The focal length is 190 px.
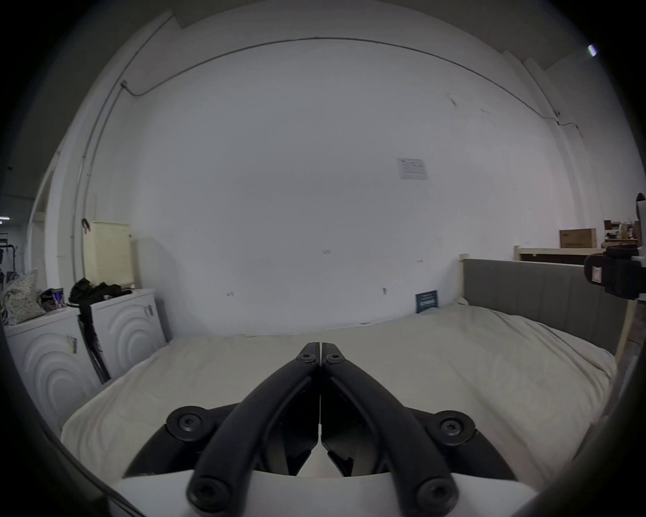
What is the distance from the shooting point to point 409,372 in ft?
1.845

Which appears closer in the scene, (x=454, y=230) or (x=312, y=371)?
(x=312, y=371)

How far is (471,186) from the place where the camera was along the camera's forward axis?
1.168m

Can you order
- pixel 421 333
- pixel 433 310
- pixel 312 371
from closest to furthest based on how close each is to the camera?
1. pixel 312 371
2. pixel 421 333
3. pixel 433 310

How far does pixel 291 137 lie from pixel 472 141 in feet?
5.178

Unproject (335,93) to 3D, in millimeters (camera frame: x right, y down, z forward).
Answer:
(93, -1267, 1098)

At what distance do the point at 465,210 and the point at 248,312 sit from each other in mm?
1715

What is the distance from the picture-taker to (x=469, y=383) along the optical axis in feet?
1.318

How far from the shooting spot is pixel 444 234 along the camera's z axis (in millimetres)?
1170

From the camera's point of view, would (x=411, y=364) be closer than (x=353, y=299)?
Yes

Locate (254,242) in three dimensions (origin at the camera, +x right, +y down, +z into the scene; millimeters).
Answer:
(-424, -105, 1127)

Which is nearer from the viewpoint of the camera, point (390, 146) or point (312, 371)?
point (312, 371)

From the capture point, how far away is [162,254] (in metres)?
1.106

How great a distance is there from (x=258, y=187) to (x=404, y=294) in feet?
3.835

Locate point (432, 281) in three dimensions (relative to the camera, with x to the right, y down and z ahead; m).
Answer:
(0.748, 0.148, 1.175)

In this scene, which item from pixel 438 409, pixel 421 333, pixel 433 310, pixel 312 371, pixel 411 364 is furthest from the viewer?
pixel 433 310

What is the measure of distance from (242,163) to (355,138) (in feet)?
2.549

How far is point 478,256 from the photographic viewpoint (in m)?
1.185

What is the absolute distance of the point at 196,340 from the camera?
937 millimetres

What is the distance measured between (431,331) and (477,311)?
0.366 metres

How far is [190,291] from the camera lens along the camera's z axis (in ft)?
3.679

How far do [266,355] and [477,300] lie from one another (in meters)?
1.253

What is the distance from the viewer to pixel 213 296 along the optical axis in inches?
44.36
